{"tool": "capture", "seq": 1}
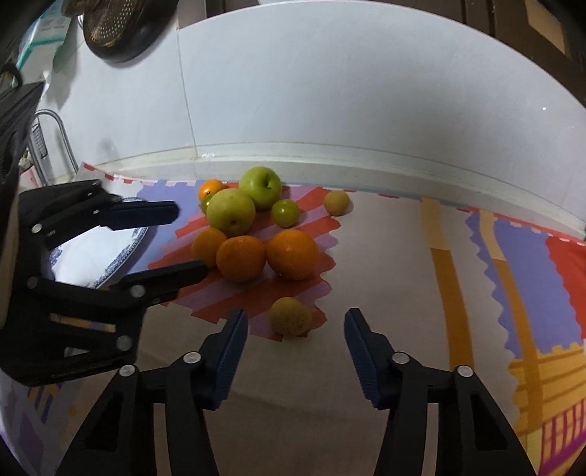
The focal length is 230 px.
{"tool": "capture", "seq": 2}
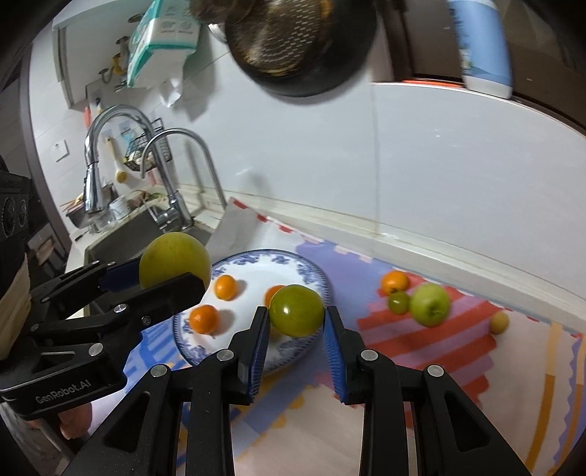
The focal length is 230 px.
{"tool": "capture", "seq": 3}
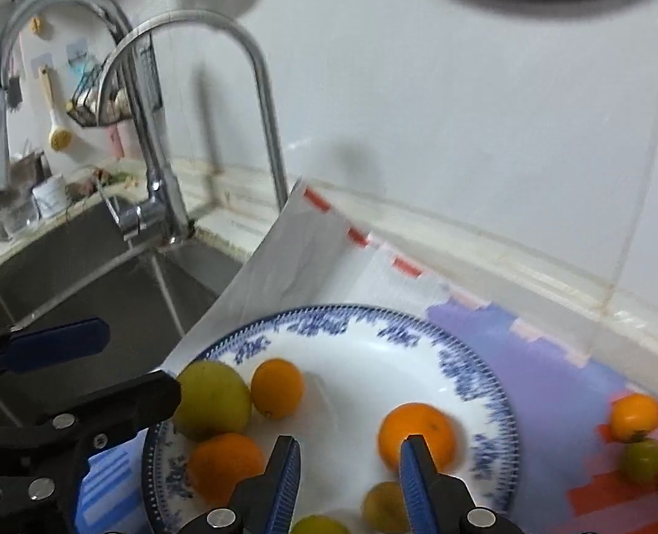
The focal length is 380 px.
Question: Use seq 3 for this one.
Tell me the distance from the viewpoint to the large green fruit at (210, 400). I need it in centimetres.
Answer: 18.7

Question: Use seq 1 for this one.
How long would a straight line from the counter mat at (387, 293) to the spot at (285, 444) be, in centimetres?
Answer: 13.6

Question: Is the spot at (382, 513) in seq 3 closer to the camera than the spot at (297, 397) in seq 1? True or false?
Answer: False.

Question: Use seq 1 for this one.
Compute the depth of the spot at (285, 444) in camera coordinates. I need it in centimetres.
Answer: 9.5

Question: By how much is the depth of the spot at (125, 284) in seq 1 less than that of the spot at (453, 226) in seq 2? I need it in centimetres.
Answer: 13.2

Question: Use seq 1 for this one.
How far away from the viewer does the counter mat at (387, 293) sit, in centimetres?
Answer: 17.4

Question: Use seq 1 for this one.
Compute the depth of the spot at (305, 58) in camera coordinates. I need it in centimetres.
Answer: 19.8

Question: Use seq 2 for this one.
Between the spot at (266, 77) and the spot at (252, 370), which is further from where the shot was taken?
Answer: spot at (266, 77)

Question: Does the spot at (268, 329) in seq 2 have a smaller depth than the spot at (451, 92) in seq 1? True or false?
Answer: True.

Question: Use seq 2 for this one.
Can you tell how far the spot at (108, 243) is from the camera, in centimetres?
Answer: 66.7

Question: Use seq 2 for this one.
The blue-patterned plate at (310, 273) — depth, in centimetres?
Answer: 31.6

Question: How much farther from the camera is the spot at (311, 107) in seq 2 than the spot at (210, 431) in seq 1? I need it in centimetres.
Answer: 15.5

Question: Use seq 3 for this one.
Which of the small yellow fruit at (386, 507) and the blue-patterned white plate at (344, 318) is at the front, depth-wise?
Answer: small yellow fruit

